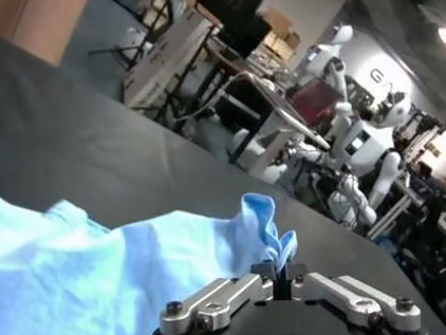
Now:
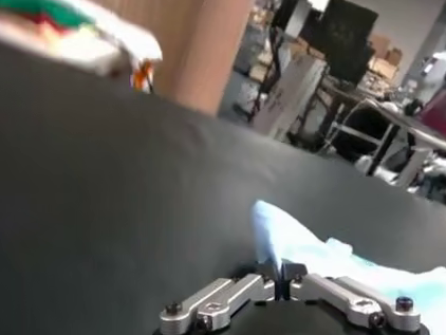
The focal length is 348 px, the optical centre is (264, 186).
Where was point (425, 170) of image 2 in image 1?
[290, 151]
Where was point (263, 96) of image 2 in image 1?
[148, 45]
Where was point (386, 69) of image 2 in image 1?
[284, 50]
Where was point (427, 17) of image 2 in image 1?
[328, 11]
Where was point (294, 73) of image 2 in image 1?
[182, 27]
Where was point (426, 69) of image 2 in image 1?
[310, 57]
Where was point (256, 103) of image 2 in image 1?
[139, 50]
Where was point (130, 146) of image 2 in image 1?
out of view
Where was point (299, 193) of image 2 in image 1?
[59, 135]
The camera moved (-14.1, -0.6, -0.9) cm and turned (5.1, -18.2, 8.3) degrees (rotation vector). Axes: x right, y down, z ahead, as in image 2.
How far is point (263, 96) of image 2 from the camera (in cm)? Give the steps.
Match in image 1: (148, 45)
Lens distortion: small
With the camera's turn undone = (148, 45) rotated by (-5.1, 18.2, -8.3) degrees = (249, 96)
Disparity in x = 249 - 263 = -14 px
Pixels from centre = 249 - 264 = -15 px
Depth = (focal length * move right - pixels from centre * move ahead) / disparity = (348 * (-14.1) - (-15) * (-0.9)) / (-14) = (-4906.8 - 13.5) / (-14) = -4920.3 / (-14) = 351.4 cm
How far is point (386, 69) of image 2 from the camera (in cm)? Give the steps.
Match in image 1: (284, 50)
Lens distortion: small
With the camera's turn undone = (284, 50) rotated by (-5.1, 18.2, -8.3) degrees = (379, 68)
Disparity in x = 379 - 386 = -7 px, too small to triangulate
Depth by eye ≈ 644.4 cm
